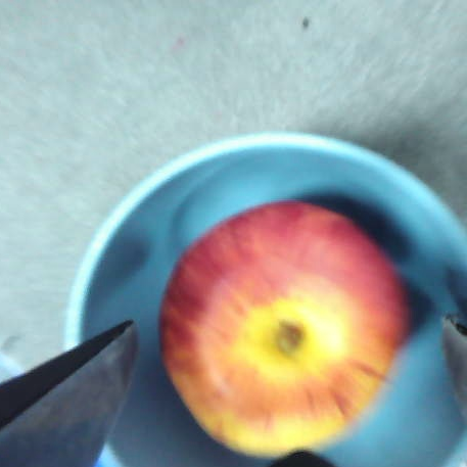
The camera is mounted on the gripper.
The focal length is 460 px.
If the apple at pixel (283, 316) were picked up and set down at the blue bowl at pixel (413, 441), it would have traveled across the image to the right.
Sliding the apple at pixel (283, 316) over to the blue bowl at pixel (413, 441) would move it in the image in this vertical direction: down.
